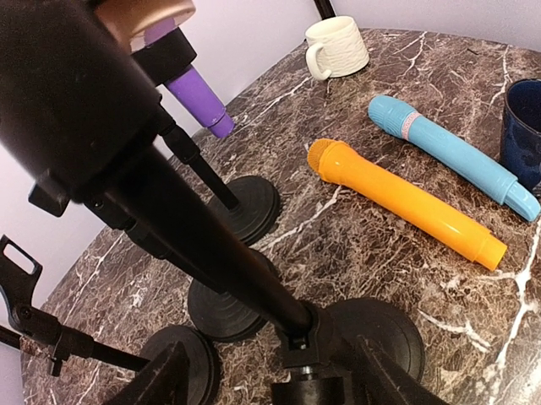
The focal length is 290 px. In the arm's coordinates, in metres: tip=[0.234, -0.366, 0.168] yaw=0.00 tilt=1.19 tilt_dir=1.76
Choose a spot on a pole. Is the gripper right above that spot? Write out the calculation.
Pole: pixel (210, 245)
Where the gripper would land: (279, 360)
Gap right in the picture ≈ 0.013 m (as if seen from straight overhead; perspective puts the point's pixel left of the landing spot)
Gap up in the picture ≈ 0.010 m
Picture right, in the arm's axes = (cos(yaw), sin(yaw)) = (cos(0.00), sin(0.00)) = (1.000, 0.000)
Picture up, in the arm's axes = (-sin(yaw), cos(yaw)) = (0.000, 1.000)
Move = gap right × picture right + gap up × picture up = 0.013 × (1.000, 0.000) + 0.010 × (0.000, 1.000) = (0.013, 0.010) m
Goal = tip + move = (0.234, -0.366) + (0.013, 0.010) = (0.247, -0.356) m
Distance to move = √(0.013² + 0.010²) = 0.016 m
Lined up (within 0.02 m)? 0.016 < 0.02, so yes
